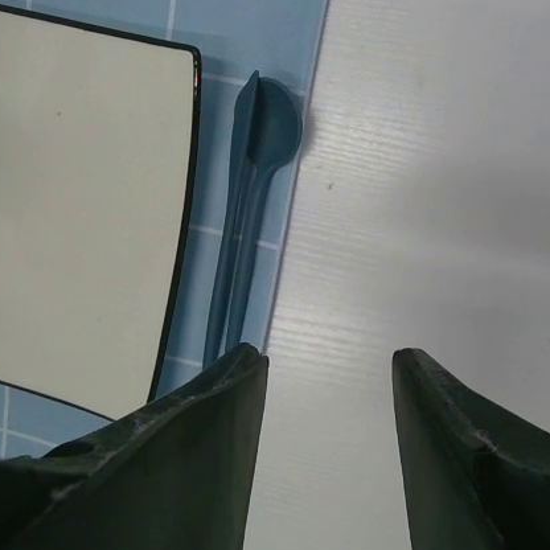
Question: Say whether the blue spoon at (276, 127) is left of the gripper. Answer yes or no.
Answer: yes

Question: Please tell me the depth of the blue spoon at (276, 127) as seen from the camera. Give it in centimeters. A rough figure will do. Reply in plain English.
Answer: Somewhere near 27 cm.

